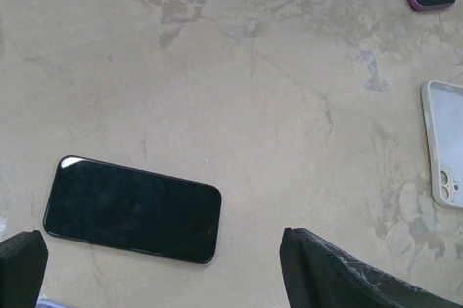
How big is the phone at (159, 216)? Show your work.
Physical span ≈ 14.6 cm
Opposite edges: (51, 193), (218, 229)
Span in pixels = √((218 - 51)² + (229 - 193)²) = 171 px
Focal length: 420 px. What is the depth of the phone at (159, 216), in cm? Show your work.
Distance = focal length · physical span / span in pixels = 420 · 14.6 / 171 = 35.9 cm
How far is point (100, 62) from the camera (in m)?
0.40
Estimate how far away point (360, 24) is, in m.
0.50
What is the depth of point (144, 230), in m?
0.36
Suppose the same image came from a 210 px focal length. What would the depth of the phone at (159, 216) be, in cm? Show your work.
Distance = focal length · physical span / span in pixels = 210 · 14.6 / 171 = 17.9 cm
